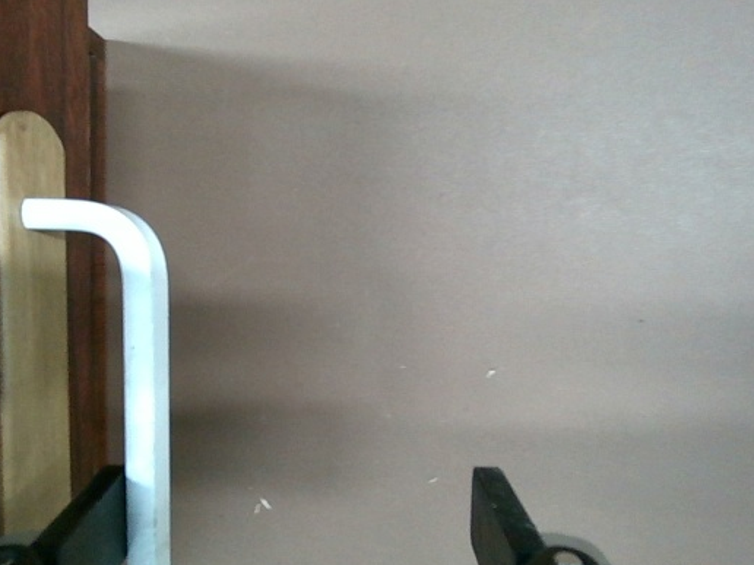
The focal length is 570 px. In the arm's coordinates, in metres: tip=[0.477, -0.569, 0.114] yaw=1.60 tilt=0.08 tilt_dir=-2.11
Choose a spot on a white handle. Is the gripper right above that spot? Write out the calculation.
White handle: at (133, 241)
Spot straight below the gripper: (336, 396)
Error right in the image: about -0.037 m
Error up in the image: about 0.075 m
Image right, in the arm's axes = (cos(yaw), sin(yaw)) = (cos(1.60), sin(1.60)) = (-0.029, 1.000)
Image up, in the arm's axes = (-sin(yaw), cos(yaw)) = (-1.000, -0.029)
Move = error right * image right + error up * image up = -0.037 * (-0.029, 1.000) + 0.075 * (-1.000, -0.029) = (-0.074, -0.039) m
Target = tip + move = (0.477, -0.569) + (-0.074, -0.039) = (0.403, -0.608) m
Length of the move = sqrt((-0.074)^2 + (-0.039)^2) = 0.084 m
Lined up (within 0.02 m)? 0.084 >= 0.02, so no
